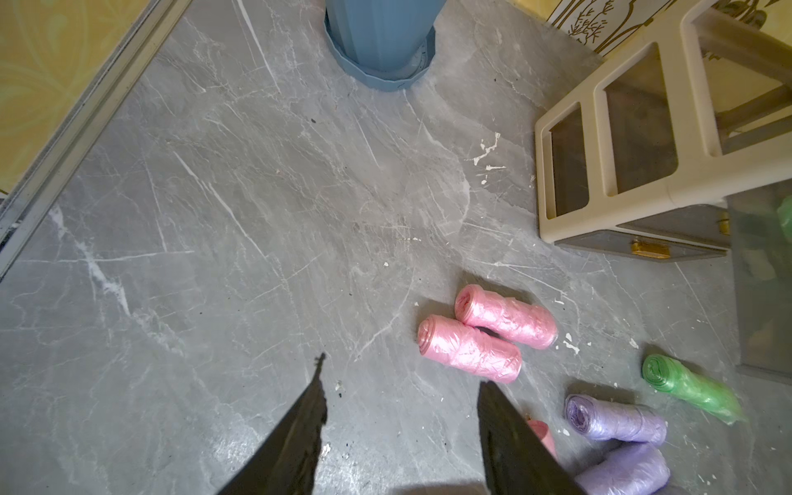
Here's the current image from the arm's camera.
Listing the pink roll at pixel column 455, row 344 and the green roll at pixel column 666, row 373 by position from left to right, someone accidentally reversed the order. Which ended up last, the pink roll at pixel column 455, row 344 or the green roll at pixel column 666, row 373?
the pink roll
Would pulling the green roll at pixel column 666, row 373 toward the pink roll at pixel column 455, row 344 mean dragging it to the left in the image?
yes
